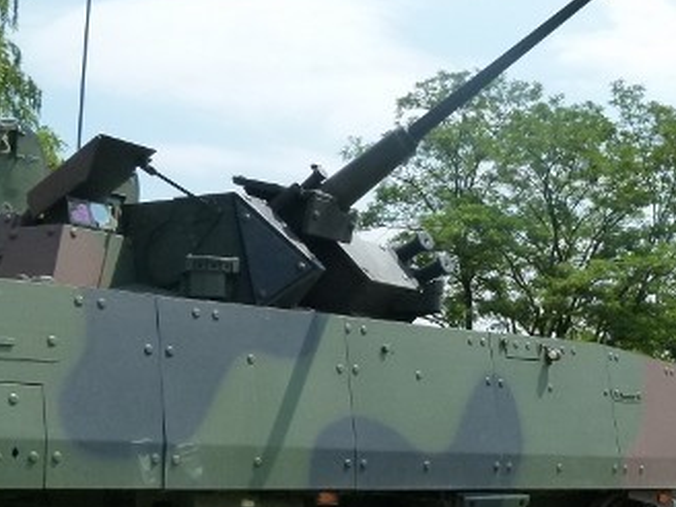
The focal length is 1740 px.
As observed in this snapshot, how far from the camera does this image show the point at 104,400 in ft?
22.1

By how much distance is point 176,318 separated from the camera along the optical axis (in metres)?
7.10

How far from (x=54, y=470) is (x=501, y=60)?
3.84 m

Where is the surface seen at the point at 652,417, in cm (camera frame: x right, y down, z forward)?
(175, 91, 960)

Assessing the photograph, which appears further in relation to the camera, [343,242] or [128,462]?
[343,242]

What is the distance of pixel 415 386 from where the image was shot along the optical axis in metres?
8.05

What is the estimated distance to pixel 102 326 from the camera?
6.80 metres

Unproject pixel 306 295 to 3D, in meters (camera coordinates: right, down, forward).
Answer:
(-0.15, 0.20, 8.40)

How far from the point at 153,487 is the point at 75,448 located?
400mm

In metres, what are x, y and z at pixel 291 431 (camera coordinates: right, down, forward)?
(-0.19, 0.75, 7.39)

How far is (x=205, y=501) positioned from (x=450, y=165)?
82.5 feet

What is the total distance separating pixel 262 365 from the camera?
7.39m

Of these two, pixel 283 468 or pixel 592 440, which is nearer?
pixel 283 468

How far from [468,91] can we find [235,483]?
2.89 m

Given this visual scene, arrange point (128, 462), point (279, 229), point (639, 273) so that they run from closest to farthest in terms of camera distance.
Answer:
point (128, 462), point (279, 229), point (639, 273)

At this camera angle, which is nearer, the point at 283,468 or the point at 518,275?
the point at 283,468

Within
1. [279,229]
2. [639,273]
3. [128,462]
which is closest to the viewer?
[128,462]

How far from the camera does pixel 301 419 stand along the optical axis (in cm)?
746

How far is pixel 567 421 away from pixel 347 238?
5.01 feet

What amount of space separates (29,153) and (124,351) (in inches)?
91.3

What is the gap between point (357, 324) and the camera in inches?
310

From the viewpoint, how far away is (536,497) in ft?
30.4

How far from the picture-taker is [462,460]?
8.19 m
